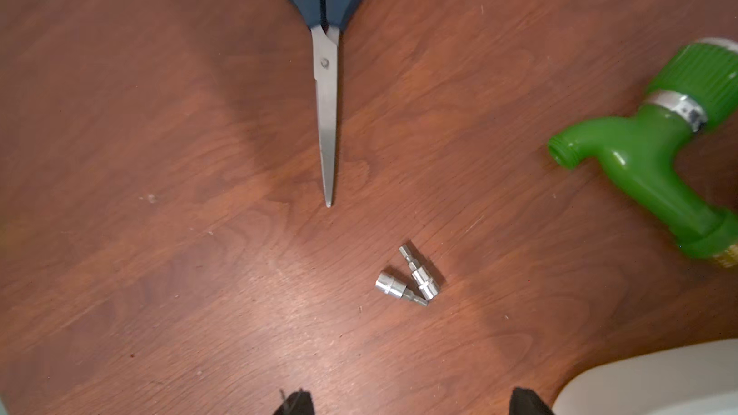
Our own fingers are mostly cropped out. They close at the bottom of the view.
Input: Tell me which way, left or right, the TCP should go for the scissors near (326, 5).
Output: Left for the scissors near (326, 5).
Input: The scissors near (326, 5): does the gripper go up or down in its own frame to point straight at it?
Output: It's up.
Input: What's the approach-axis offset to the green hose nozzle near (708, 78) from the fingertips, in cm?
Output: Still 9.5 cm.
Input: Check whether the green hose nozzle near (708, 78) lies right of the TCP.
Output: Yep
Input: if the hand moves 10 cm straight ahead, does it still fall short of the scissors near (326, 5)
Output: Yep
